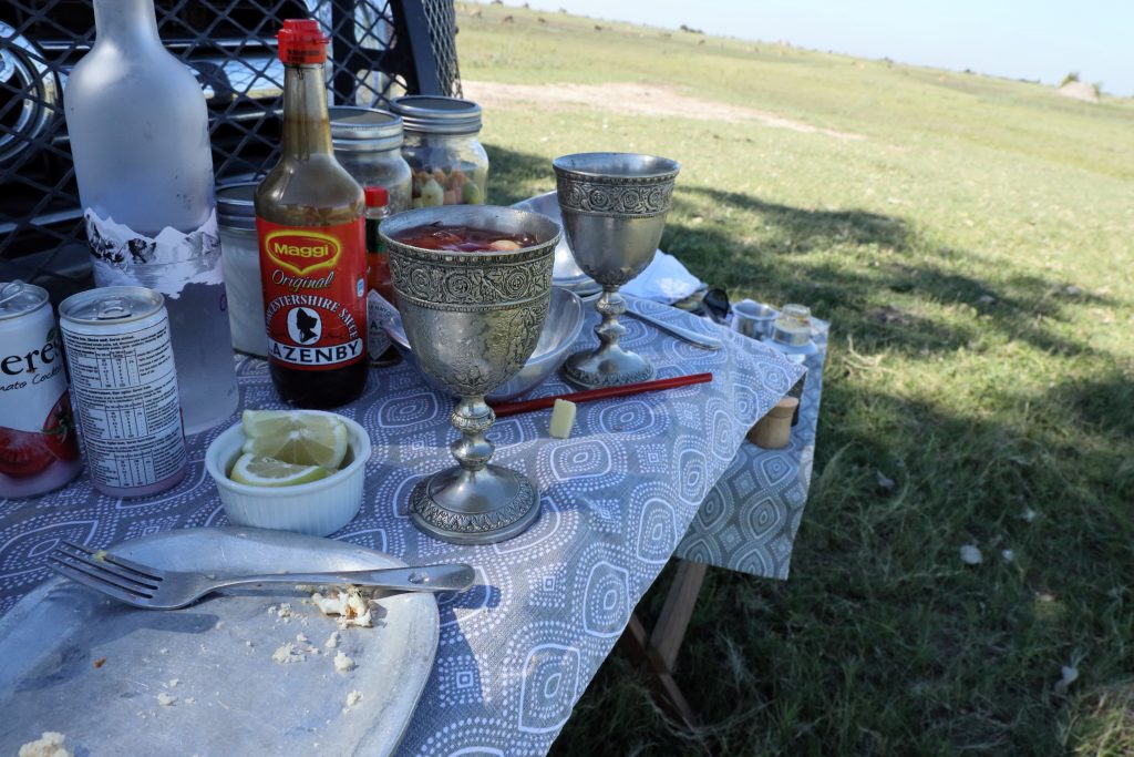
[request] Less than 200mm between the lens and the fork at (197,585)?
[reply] no
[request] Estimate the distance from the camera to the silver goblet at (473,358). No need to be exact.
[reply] 520mm
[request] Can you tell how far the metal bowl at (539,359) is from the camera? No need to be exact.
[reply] 671mm
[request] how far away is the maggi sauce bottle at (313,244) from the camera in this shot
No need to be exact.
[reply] 578mm
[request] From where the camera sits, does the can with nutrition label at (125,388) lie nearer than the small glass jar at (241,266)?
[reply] yes
